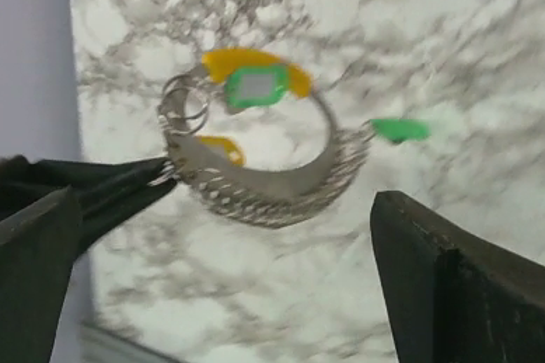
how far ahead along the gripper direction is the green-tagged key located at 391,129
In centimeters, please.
Estimated 18.5 cm.

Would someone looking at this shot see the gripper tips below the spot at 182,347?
No.

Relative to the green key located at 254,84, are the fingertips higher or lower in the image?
The fingertips are lower in the image.

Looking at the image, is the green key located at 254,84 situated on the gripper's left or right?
Pretty sure it's right.

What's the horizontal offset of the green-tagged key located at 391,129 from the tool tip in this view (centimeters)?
Estimate: 11.7 cm right.

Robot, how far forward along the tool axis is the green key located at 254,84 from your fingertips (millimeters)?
117 mm forward.

